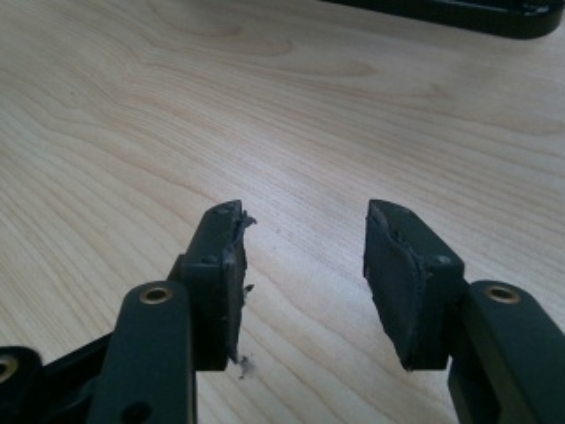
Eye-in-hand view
camera-to-point at (73, 151) distance = 8.8 inches
depth to the point at (57, 380) = 2.4 inches
the point at (479, 196) distance from the point at (128, 320) = 5.1 inches
estimated depth of the point at (126, 60) = 9.8 inches
distance camera to the point at (94, 62) = 10.2 inches
camera-to-point at (48, 159) distance = 8.9 inches
viewer distance to the point at (479, 196) = 5.7 inches
